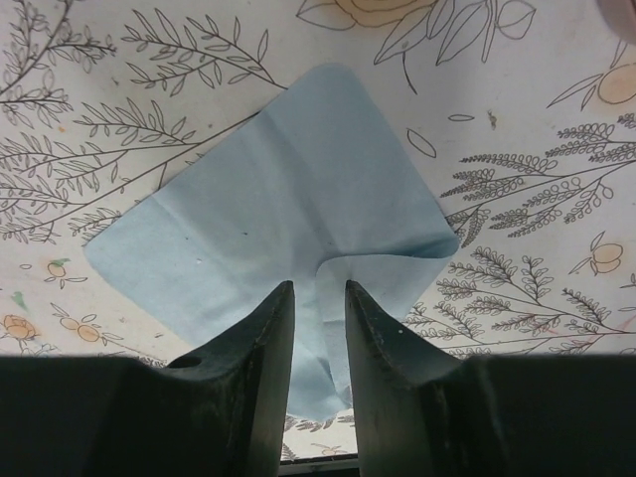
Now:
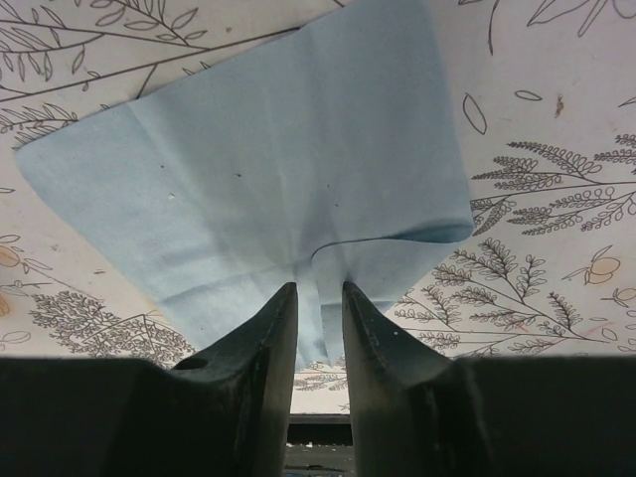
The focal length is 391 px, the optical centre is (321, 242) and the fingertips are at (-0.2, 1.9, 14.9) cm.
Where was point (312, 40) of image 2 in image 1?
[270, 119]
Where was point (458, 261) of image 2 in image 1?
[458, 274]
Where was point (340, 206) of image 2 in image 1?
[333, 243]
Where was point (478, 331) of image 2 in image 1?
[506, 340]
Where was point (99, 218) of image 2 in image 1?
[149, 289]
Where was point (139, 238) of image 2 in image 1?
[182, 301]
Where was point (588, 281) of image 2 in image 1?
[598, 271]
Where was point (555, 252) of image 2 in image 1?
[549, 249]
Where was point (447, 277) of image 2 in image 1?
[454, 291]
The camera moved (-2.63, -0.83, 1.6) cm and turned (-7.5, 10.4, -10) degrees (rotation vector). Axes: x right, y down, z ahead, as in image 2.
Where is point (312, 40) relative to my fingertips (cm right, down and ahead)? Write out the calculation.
In image 1: (270, 119)
Lens distortion: small
With the camera's turn undone = (270, 119) rotated by (7.5, -10.4, 10) degrees = (220, 40)
Shift in x = 220 - 312 = -92 px
Pixels from centre = 220 - 321 = -101 px
Depth = (focal length * move right - pixels from centre * move ahead) / shift = (391 * (-2.63) - (-101) * 1.6) / (-92) = (-1028.33 - (-161.6)) / (-92) = -866.73 / (-92) = 9.4 cm
Right of the camera = (x - centre x) * depth / focal length = (312 - 321) * 9.4 / 391 = -0.2 cm
Down from the camera = (y - centre y) * depth / focal length = (40 - 242) * 9.4 / 391 = -4.9 cm
Offset = (right, down, depth) - fingertips = (-0.2, -4.9, 9.4) - (-0.2, 1.9, 14.9) = (0.0, -6.8, -5.5) cm
If I closed now, would that point be between the fingertips? no
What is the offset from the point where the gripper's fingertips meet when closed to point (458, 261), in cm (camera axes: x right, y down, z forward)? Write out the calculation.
In image 1: (458, 274)
Lens distortion: small
With the camera's turn undone = (458, 274) rotated by (7.5, -10.4, 10) degrees = (379, 239)
Shift in x = 379 - 458 = -79 px
Pixels from centre = 379 - 321 = 58 px
Depth = (focal length * move right - pixels from centre * move ahead) / shift = (391 * (-2.63) - 58 * 1.6) / (-79) = (-1028.33 - 92.8) / (-79) = -1121.13 / (-79) = 14.2 cm
Right of the camera = (x - centre x) * depth / focal length = (458 - 321) * 14.2 / 391 = 5.0 cm
Down from the camera = (y - centre y) * depth / focal length = (261 - 242) * 14.2 / 391 = 0.7 cm
Offset = (right, down, depth) - fingertips = (5.0, 0.7, 14.2) - (-0.2, 1.9, 14.9) = (5.2, -1.2, -0.7) cm
If I closed now, would that point be between the fingertips? no
